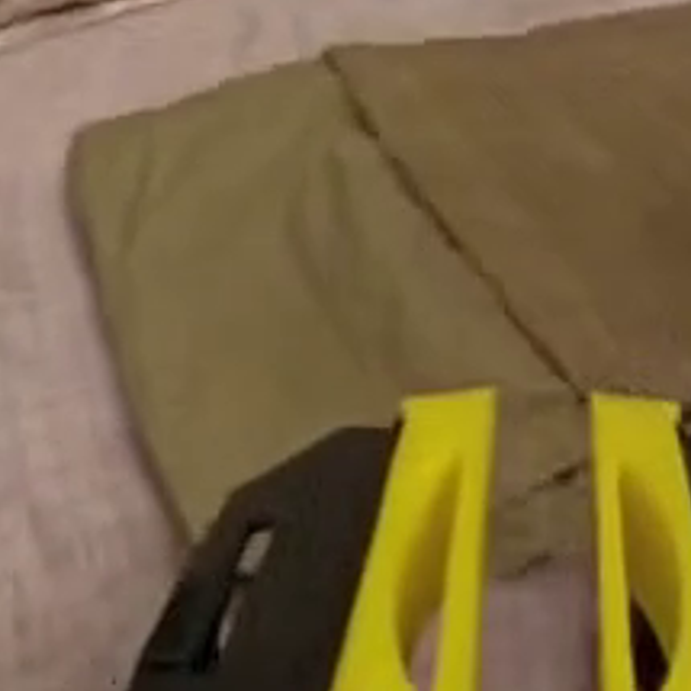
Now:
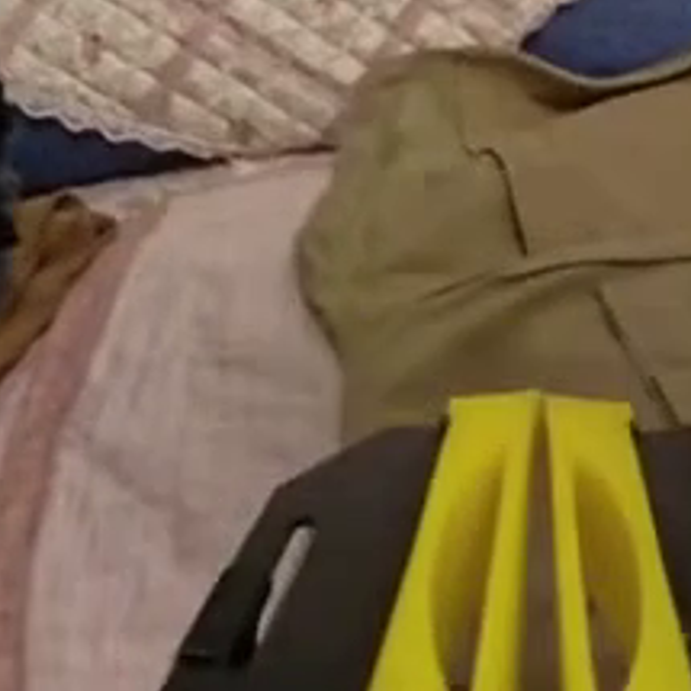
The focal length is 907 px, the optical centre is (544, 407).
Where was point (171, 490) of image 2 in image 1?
[15, 480]
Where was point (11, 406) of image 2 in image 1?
out of view
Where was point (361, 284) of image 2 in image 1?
[169, 187]
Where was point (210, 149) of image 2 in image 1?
out of view
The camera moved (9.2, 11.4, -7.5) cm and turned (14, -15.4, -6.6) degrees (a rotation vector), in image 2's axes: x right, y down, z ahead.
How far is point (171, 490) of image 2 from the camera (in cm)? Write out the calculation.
Match in image 1: (15, 480)
Lens distortion: too large to triangulate
Depth ≈ 78.1 cm
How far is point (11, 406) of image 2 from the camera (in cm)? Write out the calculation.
Match in image 1: out of view, so can't triangulate
Depth ≈ 92.5 cm
